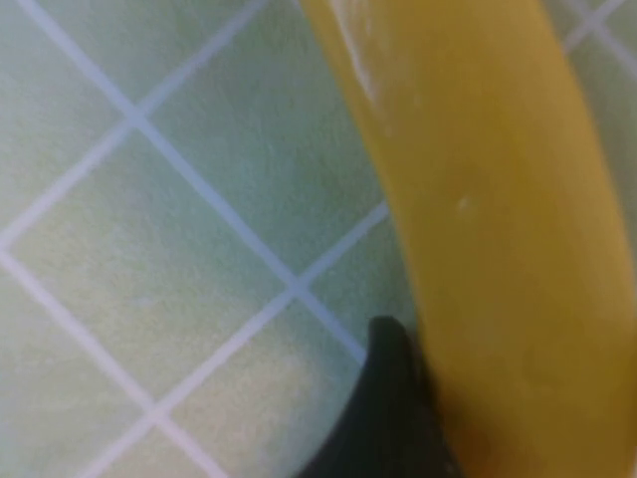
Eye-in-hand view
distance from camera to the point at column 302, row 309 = 14.6 cm
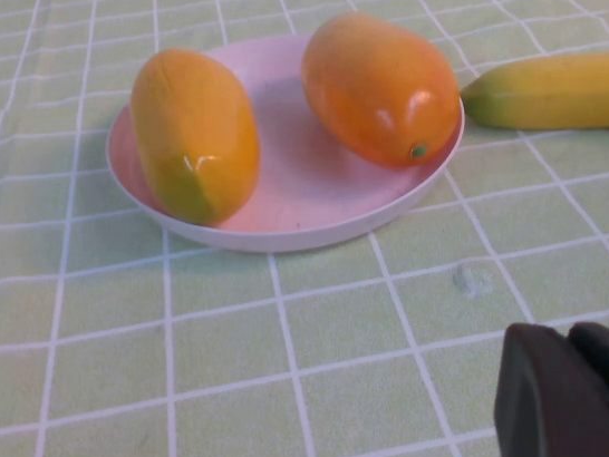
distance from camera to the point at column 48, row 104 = 45.5 cm
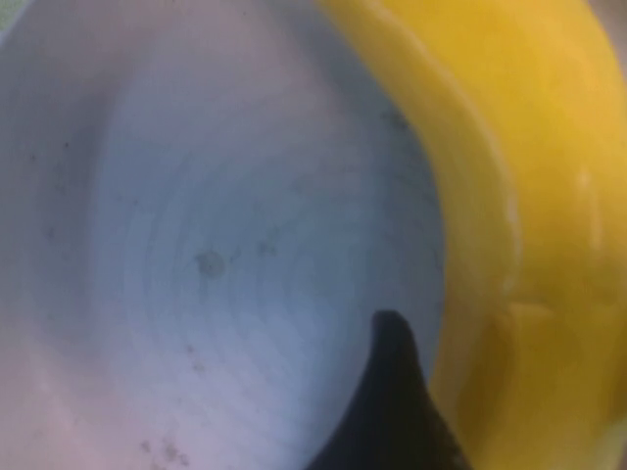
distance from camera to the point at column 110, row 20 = 15.3 cm
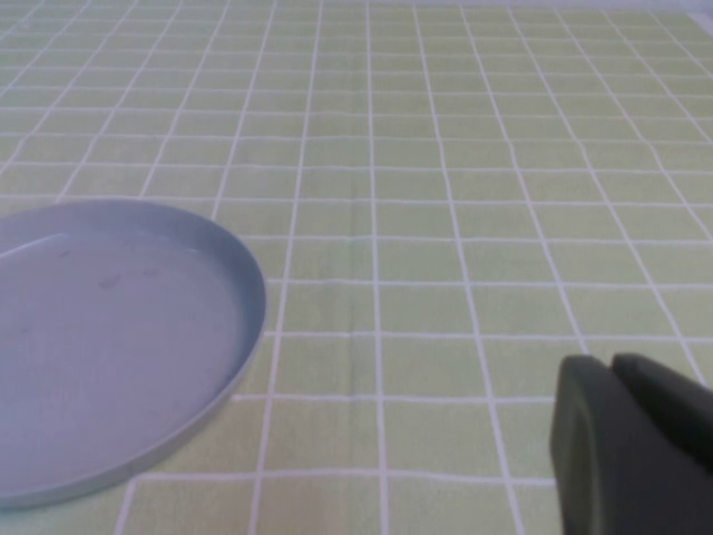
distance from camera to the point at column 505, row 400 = 30.6 cm
